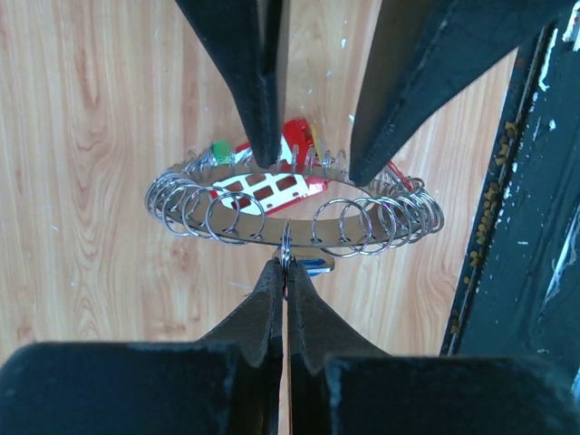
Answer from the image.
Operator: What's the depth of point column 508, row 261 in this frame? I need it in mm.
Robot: 363 millimetres
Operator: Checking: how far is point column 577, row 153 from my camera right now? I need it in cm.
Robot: 33 centimetres
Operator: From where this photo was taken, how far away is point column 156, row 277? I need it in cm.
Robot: 41 centimetres
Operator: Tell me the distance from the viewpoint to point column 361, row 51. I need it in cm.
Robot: 32 centimetres
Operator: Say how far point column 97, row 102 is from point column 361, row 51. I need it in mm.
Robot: 240 millimetres
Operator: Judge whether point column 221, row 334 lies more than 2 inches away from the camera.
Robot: Yes
